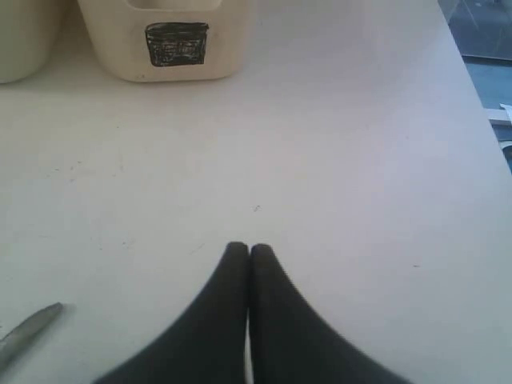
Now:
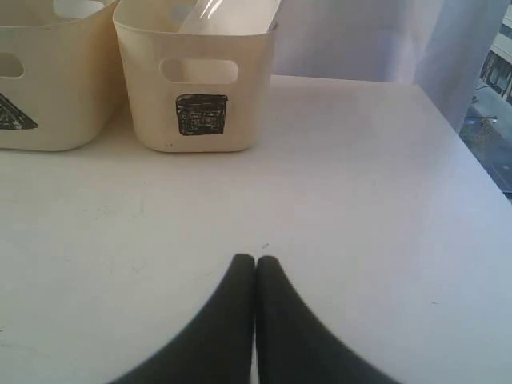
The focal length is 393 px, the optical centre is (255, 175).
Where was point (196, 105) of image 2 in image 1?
[170, 34]
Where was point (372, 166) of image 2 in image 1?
[366, 97]
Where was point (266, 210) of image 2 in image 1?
[256, 164]
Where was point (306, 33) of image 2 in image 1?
out of view
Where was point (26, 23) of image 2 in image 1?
out of view
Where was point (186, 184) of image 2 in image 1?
[167, 131]
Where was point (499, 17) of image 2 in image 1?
out of view
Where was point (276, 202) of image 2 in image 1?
[266, 151]
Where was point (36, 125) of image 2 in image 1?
out of view
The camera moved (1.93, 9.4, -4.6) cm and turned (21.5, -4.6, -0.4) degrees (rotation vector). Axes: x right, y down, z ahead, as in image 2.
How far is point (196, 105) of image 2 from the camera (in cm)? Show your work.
Same point in image 1: (170, 34)
Lens distortion: small
Corrected for the turn = (170, 34) rotated by (-21.5, 4.6, 0.4) degrees = (207, 188)
Shift in y = 188 - 105 = 83 px
Pixels from centre = 188 - 175 = 13 px
Depth = (focal length * move down - pixels from centre * move ahead) / shift = (393 * 9.4 - 13 * (-4.6)) / 83 = (3694.2 - (-59.8)) / 83 = 3754 / 83 = 45.2 cm
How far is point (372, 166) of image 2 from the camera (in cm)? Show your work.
Same point in image 1: (366, 97)
Lens distortion: small
Corrected for the turn = (366, 97) rotated by (-21.5, 4.6, 0.4) degrees = (401, 247)
Shift in y = 247 - 166 = 81 px
Pixels from centre = 247 - 175 = 72 px
Depth = (focal length * move down - pixels from centre * move ahead) / shift = (393 * 9.4 - 72 * (-4.6)) / 81 = (3694.2 - (-331.2)) / 81 = 4025.4 / 81 = 49.7 cm
